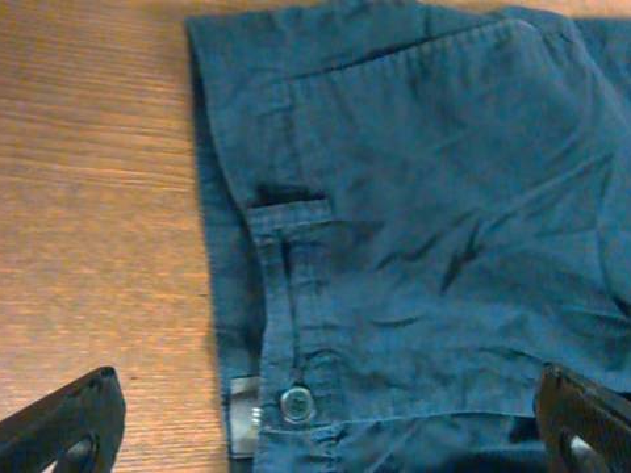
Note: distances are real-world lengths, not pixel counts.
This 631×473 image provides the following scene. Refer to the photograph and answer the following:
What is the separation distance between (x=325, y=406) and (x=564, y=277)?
0.511 ft

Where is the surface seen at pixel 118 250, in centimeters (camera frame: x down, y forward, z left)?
(0.7, 22.0, 10.0)

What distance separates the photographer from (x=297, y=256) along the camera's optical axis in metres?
0.225

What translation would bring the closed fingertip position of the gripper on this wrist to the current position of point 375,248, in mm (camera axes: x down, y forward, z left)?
(-27, 138, -30)

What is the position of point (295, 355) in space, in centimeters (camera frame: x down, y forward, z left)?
(6.1, 22.0, 1.0)

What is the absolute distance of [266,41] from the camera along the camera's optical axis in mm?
235

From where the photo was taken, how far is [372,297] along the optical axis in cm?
22.9

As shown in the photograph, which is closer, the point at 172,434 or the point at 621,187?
the point at 172,434

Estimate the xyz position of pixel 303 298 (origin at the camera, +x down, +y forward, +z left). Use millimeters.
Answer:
(33, 224, 6)

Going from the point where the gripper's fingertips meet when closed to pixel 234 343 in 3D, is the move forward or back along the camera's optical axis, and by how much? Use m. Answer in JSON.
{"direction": "forward", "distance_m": 0.129}

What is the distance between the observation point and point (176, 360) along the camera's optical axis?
221 mm

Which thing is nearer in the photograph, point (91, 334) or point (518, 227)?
point (91, 334)

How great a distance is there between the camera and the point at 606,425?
6.9 centimetres

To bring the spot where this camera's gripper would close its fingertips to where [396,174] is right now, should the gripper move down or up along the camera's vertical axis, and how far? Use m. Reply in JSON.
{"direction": "up", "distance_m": 0.069}

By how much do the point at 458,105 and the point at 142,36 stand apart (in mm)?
178

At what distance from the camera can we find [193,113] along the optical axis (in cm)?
23.1

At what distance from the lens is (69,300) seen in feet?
0.706

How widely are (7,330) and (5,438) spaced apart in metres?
0.177

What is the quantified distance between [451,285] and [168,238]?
153 millimetres

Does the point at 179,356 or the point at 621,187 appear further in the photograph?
the point at 621,187

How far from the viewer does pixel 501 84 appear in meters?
0.245

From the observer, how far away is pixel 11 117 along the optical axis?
21.8cm

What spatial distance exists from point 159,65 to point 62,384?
17.0 centimetres

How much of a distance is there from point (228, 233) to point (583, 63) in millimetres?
238

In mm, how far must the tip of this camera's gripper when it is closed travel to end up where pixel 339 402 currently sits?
138
